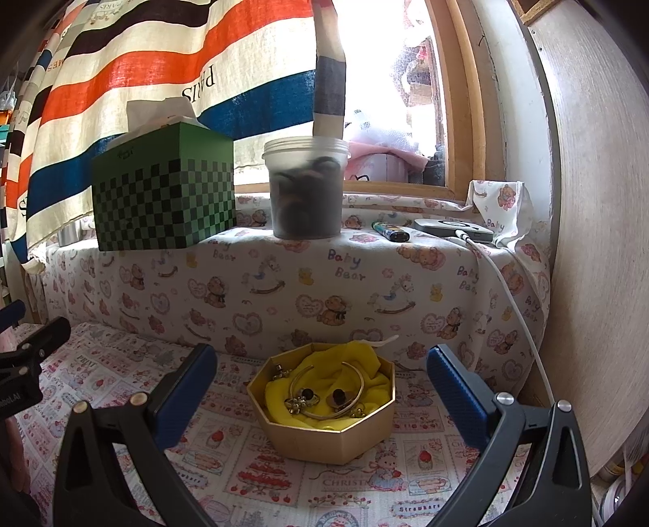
From the lens, the spot at pixel column 237, row 76 is about 22.5 cm away.
The direct distance between the spot at pixel column 453, row 338 and the spot at pixel column 396, row 173 works out to 28.9 cm.
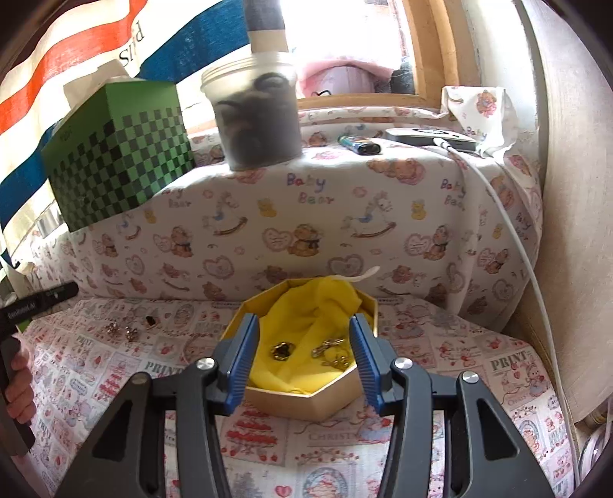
From the lens, the spot at pixel column 182, row 102 is about 22.6 cm away.
The direct distance between the spot at pixel column 231, row 272 and the spot at pixel column 182, row 102 works out to 23.3 cm.
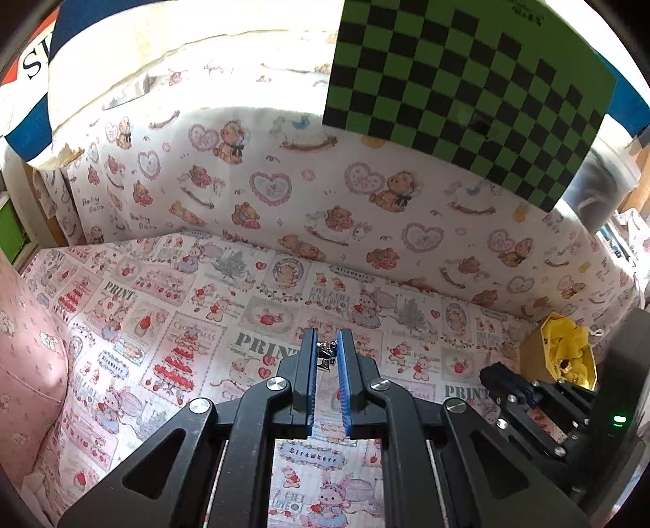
From the lens, the spot at pixel column 152, row 194 is about 20.8 cm away.
The direct distance between the spot at pixel column 152, row 194 and the spot at pixel column 248, row 193 works out to 11.7 cm.
